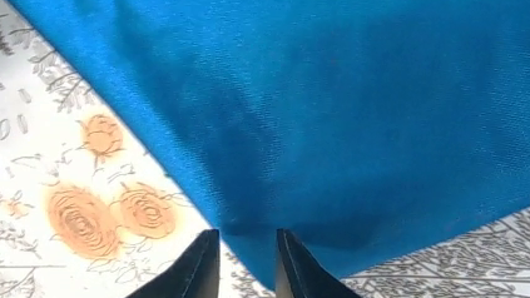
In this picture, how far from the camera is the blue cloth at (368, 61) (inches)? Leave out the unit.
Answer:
5.5
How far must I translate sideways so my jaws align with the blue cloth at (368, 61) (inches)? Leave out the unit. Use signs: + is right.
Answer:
1.4
